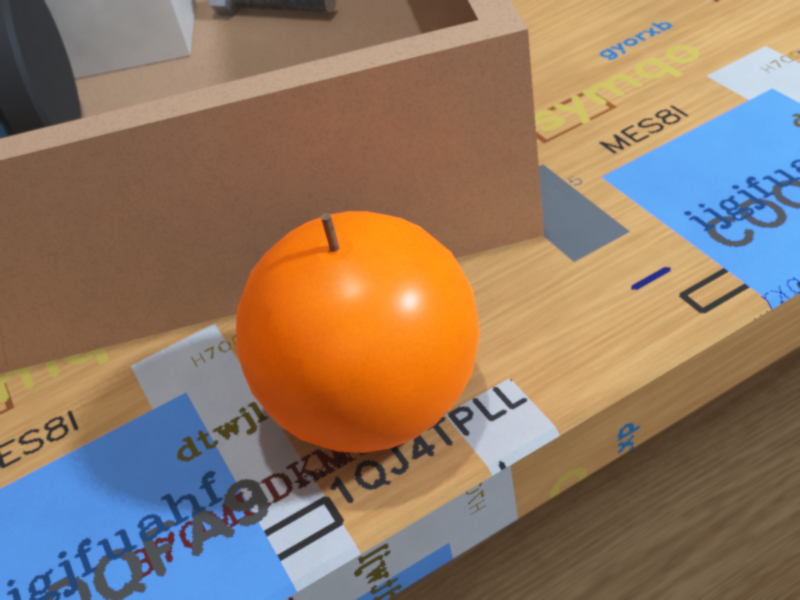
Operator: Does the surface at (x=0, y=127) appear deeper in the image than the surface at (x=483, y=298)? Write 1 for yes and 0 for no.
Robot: 1
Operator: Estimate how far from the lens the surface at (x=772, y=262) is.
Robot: 29.2 centimeters.
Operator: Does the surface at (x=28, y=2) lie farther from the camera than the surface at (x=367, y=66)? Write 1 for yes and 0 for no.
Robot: 1
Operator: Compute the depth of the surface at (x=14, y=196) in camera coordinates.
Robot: 26.9 centimeters.
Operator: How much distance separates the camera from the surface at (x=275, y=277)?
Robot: 23.8 centimeters.
